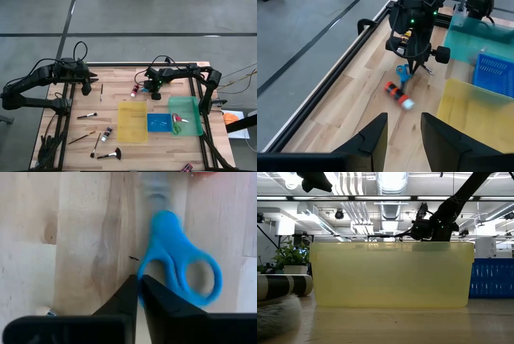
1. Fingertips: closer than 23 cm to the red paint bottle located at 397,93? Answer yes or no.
no
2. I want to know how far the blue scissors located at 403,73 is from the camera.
49.2 cm
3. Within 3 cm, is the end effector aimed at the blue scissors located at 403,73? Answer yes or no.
no
